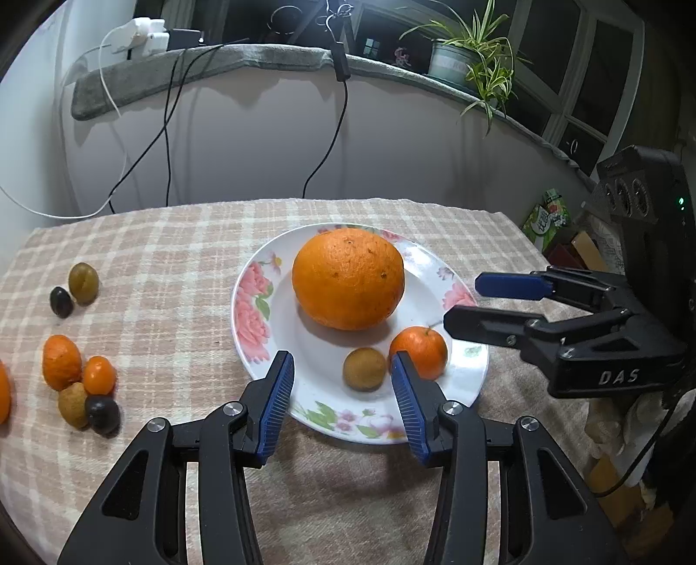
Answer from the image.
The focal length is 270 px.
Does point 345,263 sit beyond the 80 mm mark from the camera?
Yes
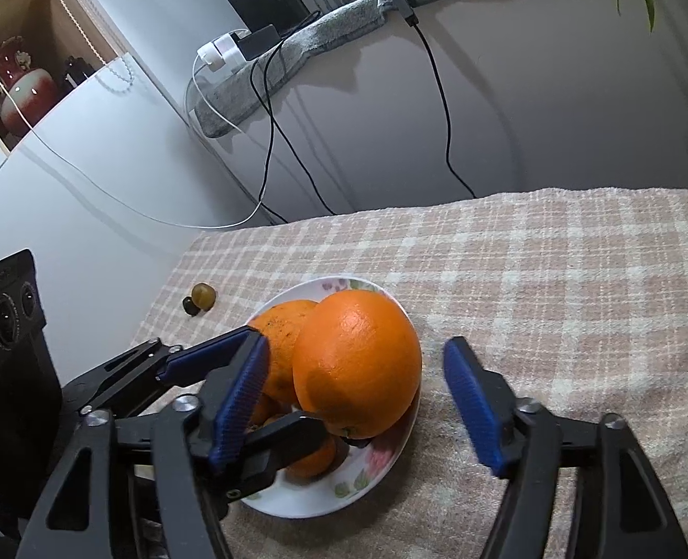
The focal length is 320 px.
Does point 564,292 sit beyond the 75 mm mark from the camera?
Yes
